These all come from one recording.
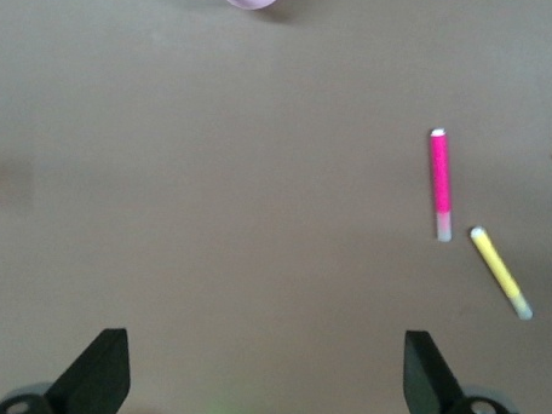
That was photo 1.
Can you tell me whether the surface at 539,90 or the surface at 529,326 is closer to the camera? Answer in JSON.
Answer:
{"answer": "surface at 539,90"}
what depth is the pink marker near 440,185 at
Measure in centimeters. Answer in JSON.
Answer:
{"answer_cm": 53.3}
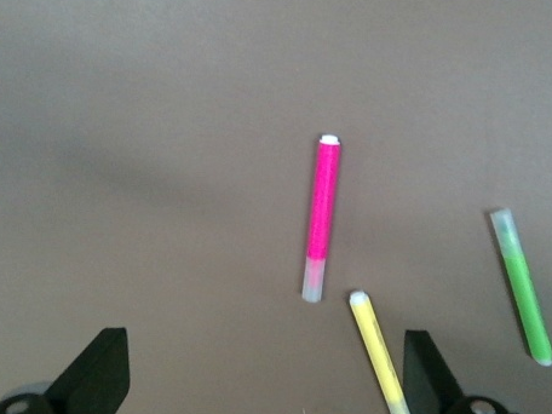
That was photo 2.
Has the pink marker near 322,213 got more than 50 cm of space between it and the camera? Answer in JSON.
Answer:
{"answer": false}
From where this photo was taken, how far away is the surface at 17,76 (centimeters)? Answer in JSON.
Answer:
{"answer_cm": 37.4}
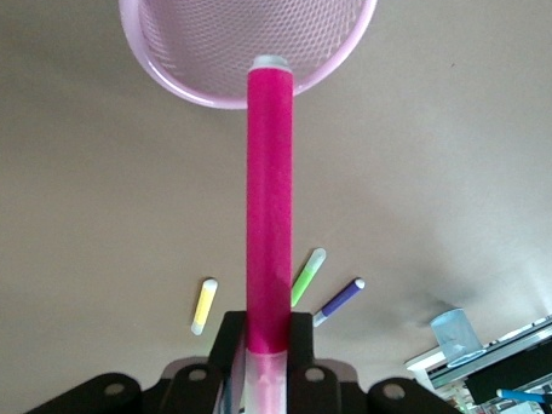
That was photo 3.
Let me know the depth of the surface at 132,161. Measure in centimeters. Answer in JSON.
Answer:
{"answer_cm": 34.0}
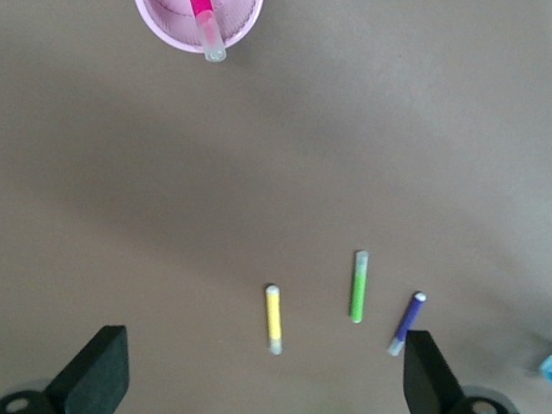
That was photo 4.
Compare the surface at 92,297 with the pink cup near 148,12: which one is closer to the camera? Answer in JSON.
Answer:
{"answer": "pink cup near 148,12"}
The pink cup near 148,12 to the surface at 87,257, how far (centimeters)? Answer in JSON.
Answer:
{"answer_cm": 31.3}
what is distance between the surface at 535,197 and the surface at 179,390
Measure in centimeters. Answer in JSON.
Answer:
{"answer_cm": 59.4}
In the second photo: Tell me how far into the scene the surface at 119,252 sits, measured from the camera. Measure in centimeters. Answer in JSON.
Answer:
{"answer_cm": 39.7}
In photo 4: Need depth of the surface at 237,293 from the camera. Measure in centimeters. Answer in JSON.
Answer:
{"answer_cm": 62.9}
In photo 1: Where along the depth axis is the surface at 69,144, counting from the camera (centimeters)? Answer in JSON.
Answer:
{"answer_cm": 58.6}
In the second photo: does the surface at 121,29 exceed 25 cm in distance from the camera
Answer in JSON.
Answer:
{"answer": true}
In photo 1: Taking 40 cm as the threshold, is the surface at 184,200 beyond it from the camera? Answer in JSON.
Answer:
{"answer": true}
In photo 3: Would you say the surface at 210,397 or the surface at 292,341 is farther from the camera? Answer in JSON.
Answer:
{"answer": "surface at 292,341"}
